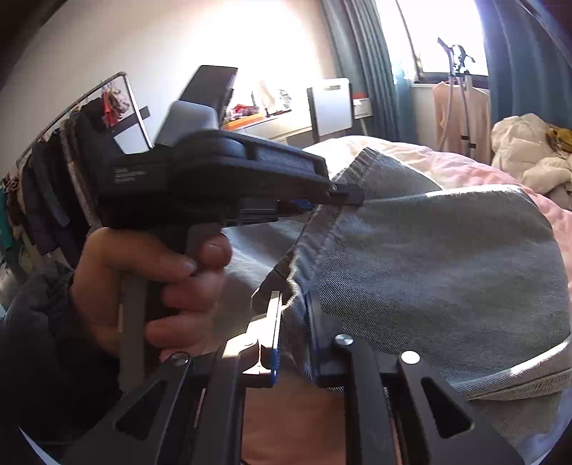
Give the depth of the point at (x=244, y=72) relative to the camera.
roughly 1228 mm
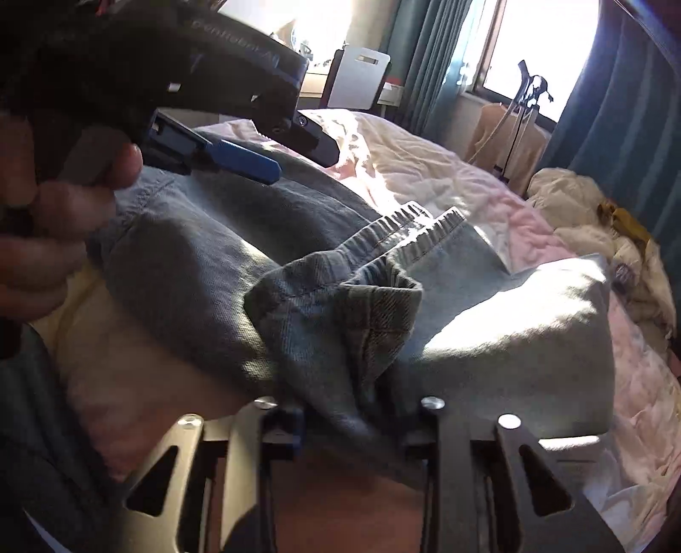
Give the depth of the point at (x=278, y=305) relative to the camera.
roughly 100 mm
